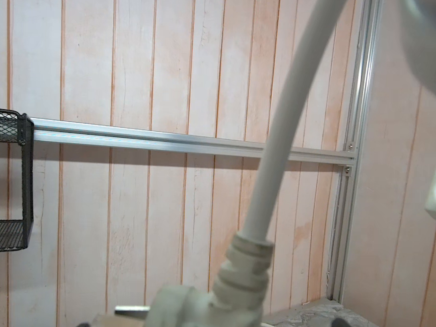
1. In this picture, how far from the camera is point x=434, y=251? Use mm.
Maybe 596 mm.
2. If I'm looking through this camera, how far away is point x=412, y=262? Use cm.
About 62.8 cm.
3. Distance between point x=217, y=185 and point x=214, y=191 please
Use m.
Roughly 0.012 m.
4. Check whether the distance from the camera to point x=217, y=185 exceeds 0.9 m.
No.
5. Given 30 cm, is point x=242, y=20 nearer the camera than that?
No.
